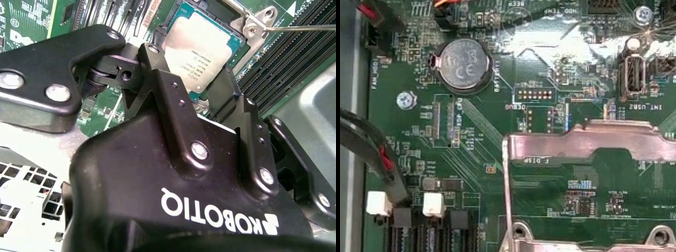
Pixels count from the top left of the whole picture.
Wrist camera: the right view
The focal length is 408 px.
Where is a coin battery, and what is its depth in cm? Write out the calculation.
Location: (462, 63)
Edge pixels: (443, 44), (485, 86)
Size in pixels = √((485 - 443)² + (86 - 44)²) = 59 px
Physical size ≈ 2.3 cm
Depth = focal length · physical size / size in pixels = 408 · 2.3 / 59 = 15.9 cm
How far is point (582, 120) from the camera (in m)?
0.161
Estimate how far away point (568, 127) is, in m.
0.162
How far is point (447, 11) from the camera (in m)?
0.157
